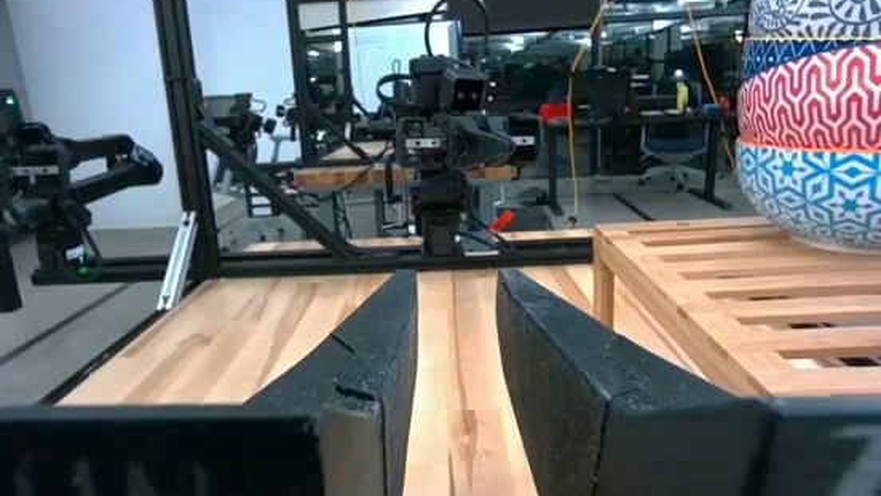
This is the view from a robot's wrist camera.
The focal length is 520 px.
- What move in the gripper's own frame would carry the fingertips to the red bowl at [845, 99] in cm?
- Approximately 18.3 centimetres to the right, 2.2 centimetres up and 14.0 centimetres forward.
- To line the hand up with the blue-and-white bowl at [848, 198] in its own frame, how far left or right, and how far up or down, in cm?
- Aligning the claw with the blue-and-white bowl at [848, 198] in the end effector's frame takes 19.5 centimetres to the right and 2.4 centimetres down.
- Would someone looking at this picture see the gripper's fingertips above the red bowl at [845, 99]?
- No.
